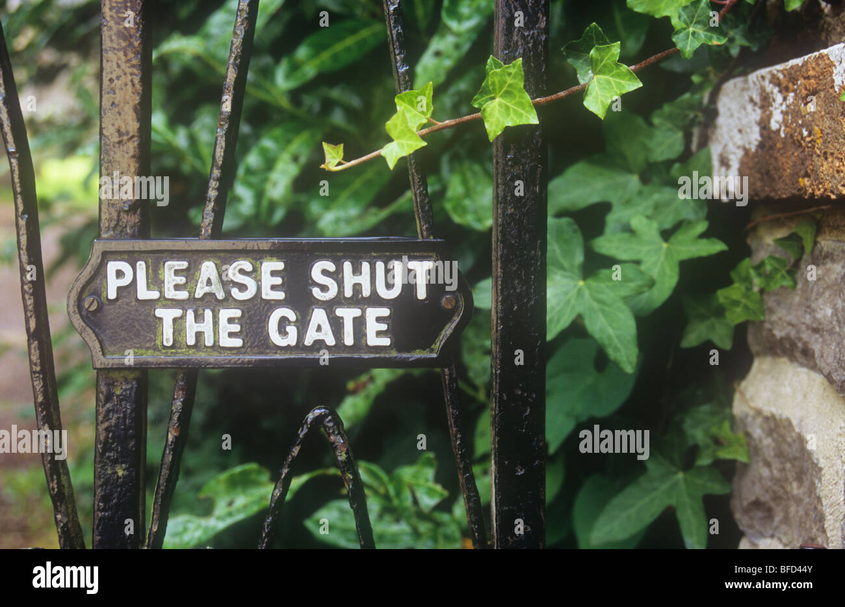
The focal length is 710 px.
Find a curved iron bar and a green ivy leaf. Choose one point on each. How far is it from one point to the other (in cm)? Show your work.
Curved iron bar: at (343, 464), depth ≈ 32.7 cm
Green ivy leaf: at (586, 296), depth ≈ 39.2 cm
Offset across the image ≈ 14.9 cm
Depth offset = 39.2 - 32.7 = 6.5 cm
Total distance = √(offset across the image² + depth offset²) = √(14.9² + 6.5²) = 16.3 cm
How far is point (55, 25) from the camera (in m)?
0.577
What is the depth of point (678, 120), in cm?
41.9
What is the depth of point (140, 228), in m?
0.330
